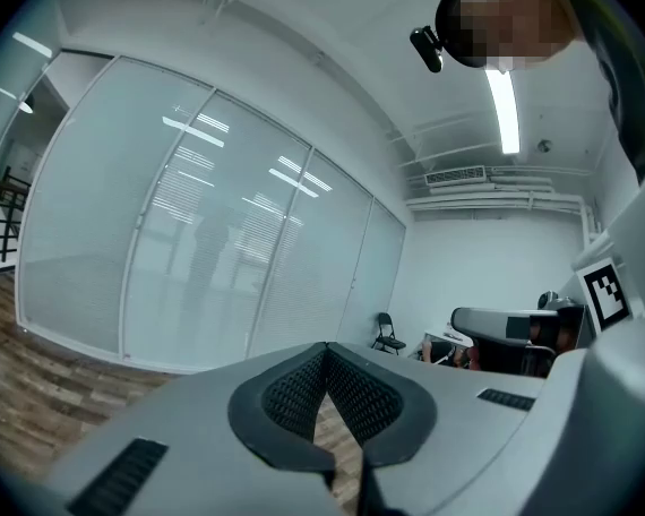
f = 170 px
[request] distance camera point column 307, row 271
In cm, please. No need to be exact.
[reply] 168 cm.
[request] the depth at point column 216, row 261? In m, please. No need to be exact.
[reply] 1.18 m.
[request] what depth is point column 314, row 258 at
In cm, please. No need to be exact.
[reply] 172 cm.
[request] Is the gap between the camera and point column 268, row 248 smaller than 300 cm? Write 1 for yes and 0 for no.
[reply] 1
